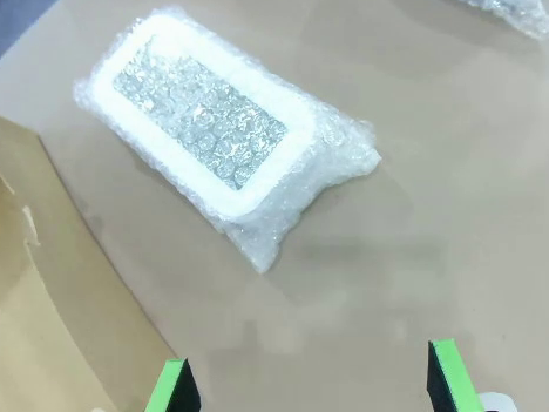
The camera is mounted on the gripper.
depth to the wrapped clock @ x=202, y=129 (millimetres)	211
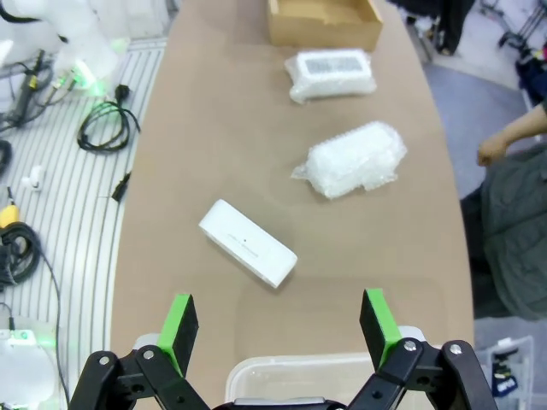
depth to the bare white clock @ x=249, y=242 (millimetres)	396
